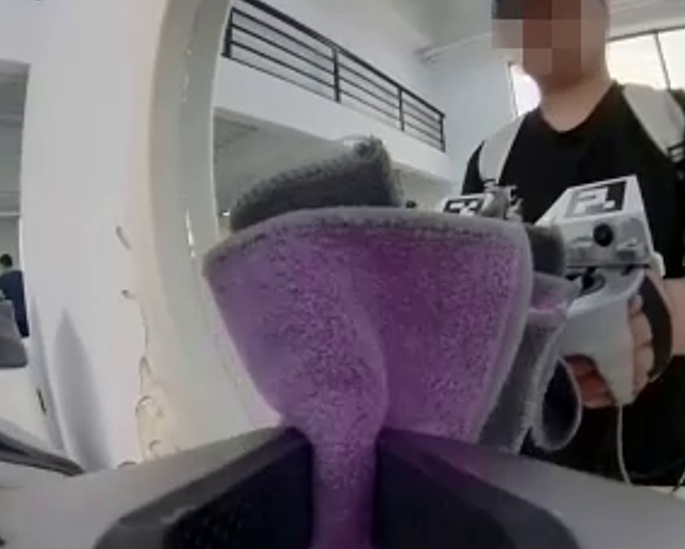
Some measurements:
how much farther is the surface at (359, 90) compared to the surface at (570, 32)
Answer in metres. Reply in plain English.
Behind the surface at (570, 32), at a greater camera distance, sits the surface at (359, 90), by 3.769 metres.
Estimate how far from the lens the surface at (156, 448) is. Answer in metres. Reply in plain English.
The surface at (156, 448) has a depth from the camera of 0.323 metres.
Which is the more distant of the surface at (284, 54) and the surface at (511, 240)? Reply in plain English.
Measured from the camera, the farther of the surface at (284, 54) and the surface at (511, 240) is the surface at (284, 54).
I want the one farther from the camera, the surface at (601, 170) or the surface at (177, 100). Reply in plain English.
Given the surface at (601, 170) and the surface at (177, 100), the farther one from the lens is the surface at (601, 170).
